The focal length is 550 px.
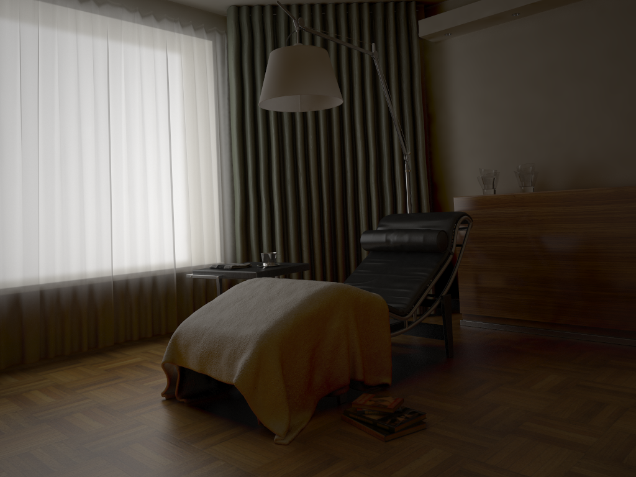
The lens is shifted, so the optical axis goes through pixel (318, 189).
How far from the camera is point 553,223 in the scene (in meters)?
3.38

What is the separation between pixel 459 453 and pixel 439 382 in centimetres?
77

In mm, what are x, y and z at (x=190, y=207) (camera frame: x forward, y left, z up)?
(4066, 941, -133)

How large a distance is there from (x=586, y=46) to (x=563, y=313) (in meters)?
1.77

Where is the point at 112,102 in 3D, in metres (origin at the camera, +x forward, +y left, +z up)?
(3.67, 1.37, 0.58)

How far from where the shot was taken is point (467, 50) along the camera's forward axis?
4263 mm

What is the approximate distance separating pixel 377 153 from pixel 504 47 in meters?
1.22

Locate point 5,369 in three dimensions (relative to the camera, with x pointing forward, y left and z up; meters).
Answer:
(3.21, 1.83, -1.05)

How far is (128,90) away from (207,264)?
1380mm

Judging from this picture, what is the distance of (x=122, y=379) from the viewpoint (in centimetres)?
290

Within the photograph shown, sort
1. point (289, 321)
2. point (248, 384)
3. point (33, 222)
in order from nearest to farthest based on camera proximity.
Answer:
point (248, 384)
point (289, 321)
point (33, 222)

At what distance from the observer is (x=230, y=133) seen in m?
4.35

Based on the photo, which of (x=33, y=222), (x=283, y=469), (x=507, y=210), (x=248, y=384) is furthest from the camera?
(x=507, y=210)

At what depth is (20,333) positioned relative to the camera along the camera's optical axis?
3.19 meters

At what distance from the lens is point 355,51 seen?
432 centimetres

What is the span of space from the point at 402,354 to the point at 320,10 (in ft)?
8.74

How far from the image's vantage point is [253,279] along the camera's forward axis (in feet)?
9.10

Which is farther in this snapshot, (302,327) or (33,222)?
(33,222)

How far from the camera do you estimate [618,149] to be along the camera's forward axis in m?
3.52

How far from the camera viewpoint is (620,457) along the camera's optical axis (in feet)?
5.78

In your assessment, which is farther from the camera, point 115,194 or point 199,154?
point 199,154

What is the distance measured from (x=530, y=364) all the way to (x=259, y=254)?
2135mm
